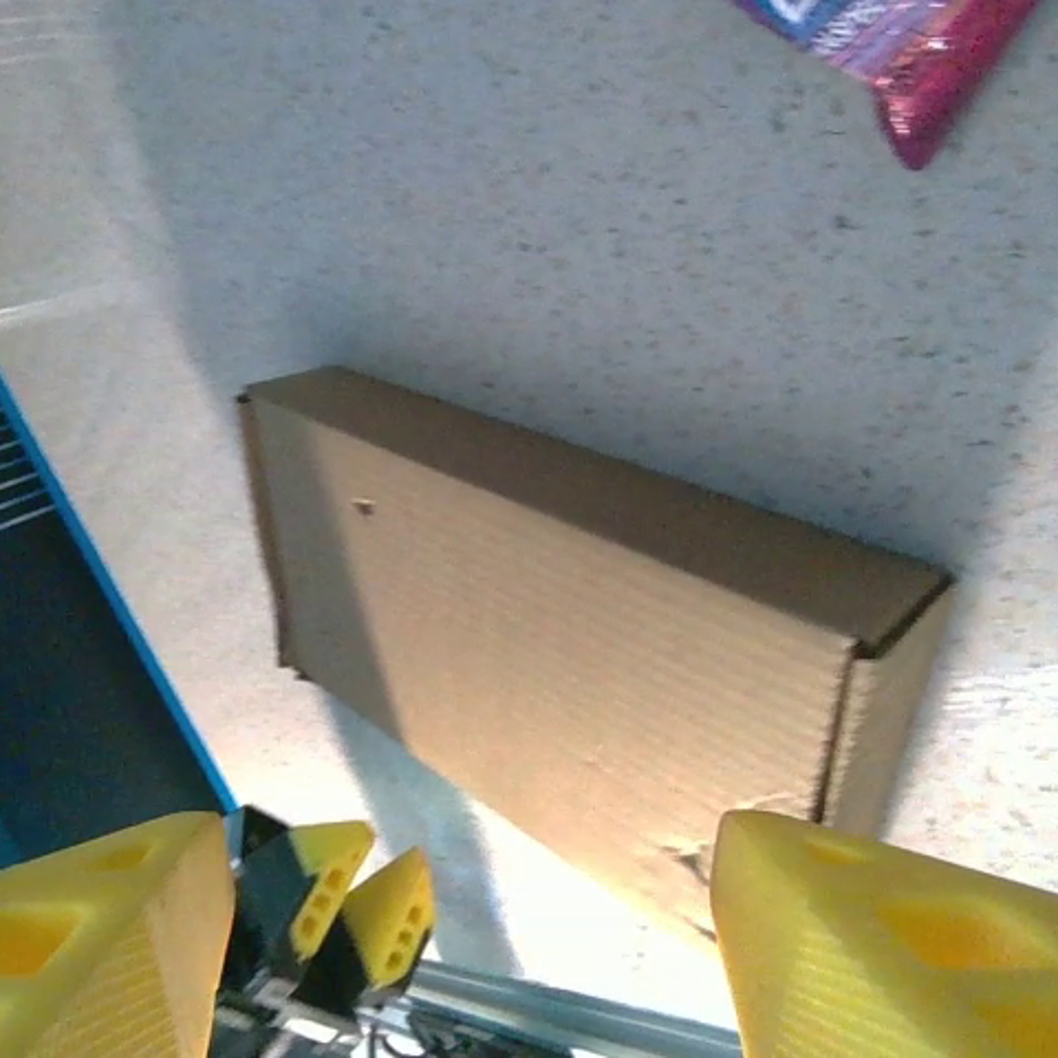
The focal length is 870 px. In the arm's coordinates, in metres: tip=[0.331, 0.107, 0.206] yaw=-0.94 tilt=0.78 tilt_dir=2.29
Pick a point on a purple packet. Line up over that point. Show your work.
Purple packet: at (922, 54)
Going straight down, the gripper lands at: (1020, 393)
Gap right in the picture ≈ -0.030 m
Gap up in the picture ≈ 0.074 m
Picture right, in the arm's axes = (cos(yaw), sin(yaw)) = (cos(-0.94), sin(-0.94)) = (0.590, -0.808)
Picture up, in the arm's axes = (-sin(yaw), cos(yaw)) = (0.808, 0.590)
Move = gap right × picture right + gap up × picture up = -0.030 × (0.590, -0.808) + 0.074 × (0.808, 0.590) = (0.042, 0.068) m
Goal = tip + move = (0.331, 0.107) + (0.042, 0.068) = (0.373, 0.175) m
Length of the move = √(0.042² + 0.068²) = 0.080 m
Lined up before moving (within 0.02 m)? 0.080 ≥ 0.02, so no
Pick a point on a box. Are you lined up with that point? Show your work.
Box: at (627, 651)
Going straight down, the gripper lands at: (1020, 393)
Gap right in the picture ≈ -0.073 m
Gap up in the picture ≈ -0.090 m
Picture right, in the arm's axes = (cos(yaw), sin(yaw)) = (cos(-0.94), sin(-0.94)) = (0.590, -0.808)
Picture up, in the arm's axes = (-sin(yaw), cos(yaw)) = (0.808, 0.590)
Move = gap right × picture right + gap up × picture up = -0.073 × (0.590, -0.808) + (-0.090) × (0.808, 0.590) = (-0.116, 0.006) m
Goal = tip + move = (0.331, 0.107) + (-0.116, 0.006) = (0.215, 0.113) m
Length of the move = √((-0.116)² + 0.006²) = 0.116 m
Lined up (within 0.02 m)? 0.116 ≥ 0.02, so no
